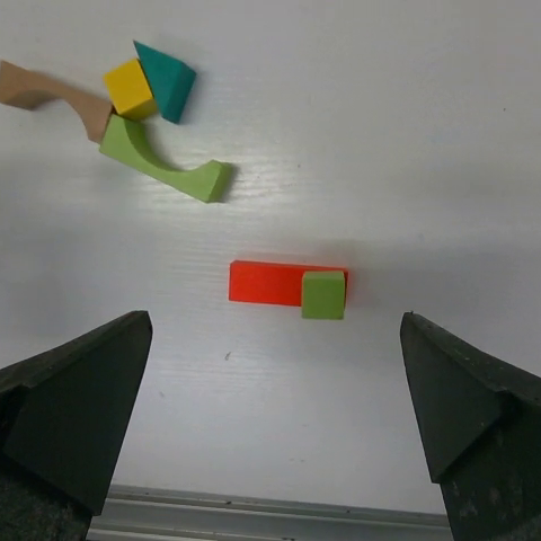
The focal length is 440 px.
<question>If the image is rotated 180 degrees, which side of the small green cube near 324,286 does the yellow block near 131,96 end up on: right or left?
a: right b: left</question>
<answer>a</answer>
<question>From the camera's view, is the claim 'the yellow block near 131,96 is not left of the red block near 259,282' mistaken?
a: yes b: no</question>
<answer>a</answer>
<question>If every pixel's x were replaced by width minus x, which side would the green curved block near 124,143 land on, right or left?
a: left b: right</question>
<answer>b</answer>
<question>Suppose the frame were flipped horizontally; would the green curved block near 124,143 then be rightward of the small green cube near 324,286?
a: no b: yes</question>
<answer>b</answer>
